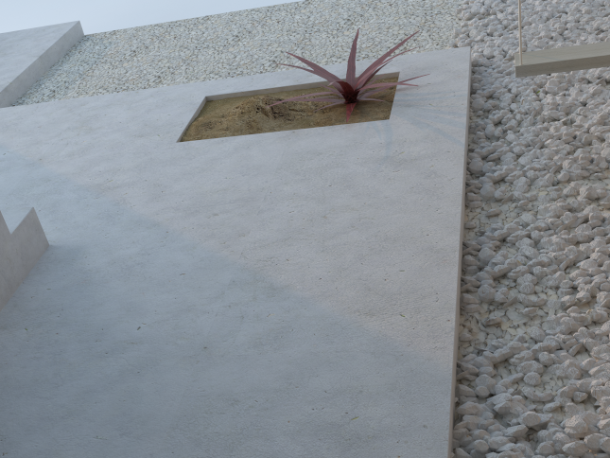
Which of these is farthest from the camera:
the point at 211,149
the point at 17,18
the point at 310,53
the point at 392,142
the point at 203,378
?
the point at 17,18

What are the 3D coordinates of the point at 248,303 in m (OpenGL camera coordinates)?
(-0.19, -0.25, -2.76)

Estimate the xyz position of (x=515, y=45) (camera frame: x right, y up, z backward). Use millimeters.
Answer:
(1075, 927, -4516)

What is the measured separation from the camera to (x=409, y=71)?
4239 millimetres

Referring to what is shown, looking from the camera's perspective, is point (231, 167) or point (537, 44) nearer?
point (231, 167)

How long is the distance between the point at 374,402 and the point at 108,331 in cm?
100

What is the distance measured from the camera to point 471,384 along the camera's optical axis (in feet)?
7.90

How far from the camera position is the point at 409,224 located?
300 cm

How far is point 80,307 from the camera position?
293 centimetres

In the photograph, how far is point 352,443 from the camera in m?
2.13

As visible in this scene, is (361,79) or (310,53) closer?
(361,79)

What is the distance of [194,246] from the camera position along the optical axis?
315 cm

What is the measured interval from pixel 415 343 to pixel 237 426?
0.57 meters

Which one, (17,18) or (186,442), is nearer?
(186,442)

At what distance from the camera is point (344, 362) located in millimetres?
2409

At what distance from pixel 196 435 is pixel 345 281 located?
78 cm

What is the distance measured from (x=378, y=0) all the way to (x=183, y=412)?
4.00 m

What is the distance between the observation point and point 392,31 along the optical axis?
513 cm

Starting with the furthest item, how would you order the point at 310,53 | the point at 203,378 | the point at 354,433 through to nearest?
the point at 310,53 > the point at 203,378 > the point at 354,433

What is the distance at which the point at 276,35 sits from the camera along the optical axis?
5.51 m

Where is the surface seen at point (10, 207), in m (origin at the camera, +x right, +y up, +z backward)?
(-1.34, 0.10, -3.76)

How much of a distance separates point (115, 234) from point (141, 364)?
0.92 m

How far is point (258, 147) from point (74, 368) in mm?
1543
